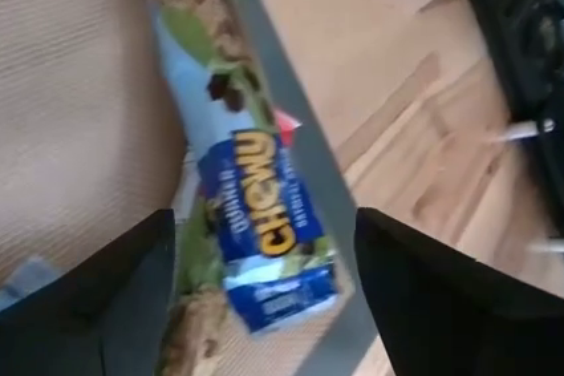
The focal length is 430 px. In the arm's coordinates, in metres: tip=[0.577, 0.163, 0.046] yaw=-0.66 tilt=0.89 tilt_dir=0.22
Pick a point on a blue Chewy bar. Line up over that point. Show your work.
Blue Chewy bar: pixel (251, 197)
Going straight down, the gripper lands at: (263, 225)
Error right in the picture ≈ -0.003 m
Error up in the picture ≈ 0.007 m
Picture right, in the arm's axes = (cos(yaw), sin(yaw)) = (cos(-0.66), sin(-0.66)) = (0.790, -0.613)
Picture up, in the arm's axes = (-sin(yaw), cos(yaw)) = (0.613, 0.790)
Move = error right × picture right + error up × picture up = -0.003 × (0.790, -0.613) + 0.007 × (0.613, 0.790) = (0.002, 0.007) m
Target = tip + move = (0.577, 0.163) + (0.002, 0.007) = (0.579, 0.170) m
Distance to move = √(0.002² + 0.007²) = 0.007 m
Lined up to begin with (within 0.02 m)? 0.007 < 0.02, so yes
